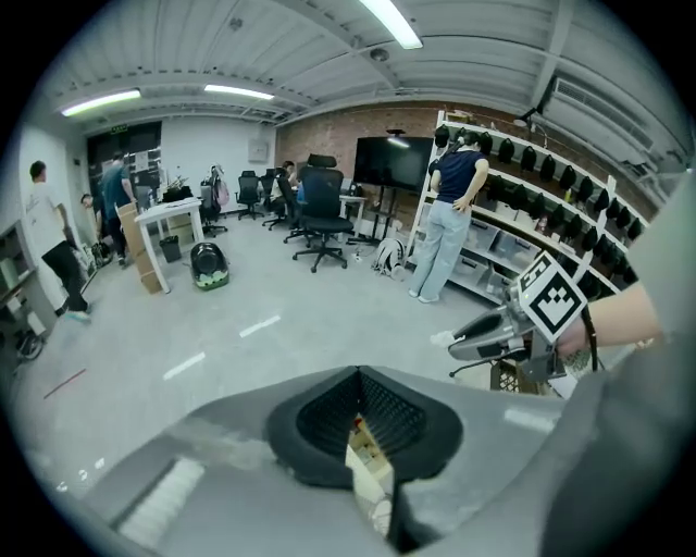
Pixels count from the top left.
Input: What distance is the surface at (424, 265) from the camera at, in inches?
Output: 58 in
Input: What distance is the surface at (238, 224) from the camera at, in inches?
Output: 117 in
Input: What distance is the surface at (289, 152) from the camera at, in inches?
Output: 131 in
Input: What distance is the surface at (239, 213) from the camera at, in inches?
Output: 137 in
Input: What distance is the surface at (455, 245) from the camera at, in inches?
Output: 49 in
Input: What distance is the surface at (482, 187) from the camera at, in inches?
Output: 50 in
